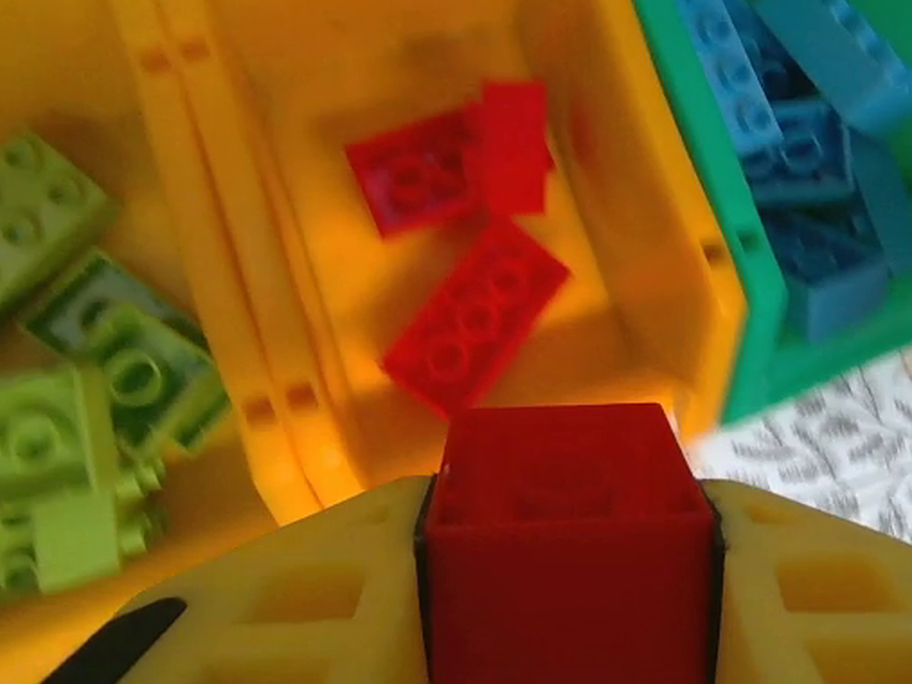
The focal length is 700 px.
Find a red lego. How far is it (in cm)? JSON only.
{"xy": [571, 548], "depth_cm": 7.2}
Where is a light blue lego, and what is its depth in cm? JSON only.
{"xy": [855, 69], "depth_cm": 23.3}
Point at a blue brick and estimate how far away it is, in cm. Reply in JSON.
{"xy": [891, 213], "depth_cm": 25.9}
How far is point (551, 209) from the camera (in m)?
0.26
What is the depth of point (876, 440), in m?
0.28
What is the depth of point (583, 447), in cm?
8.9
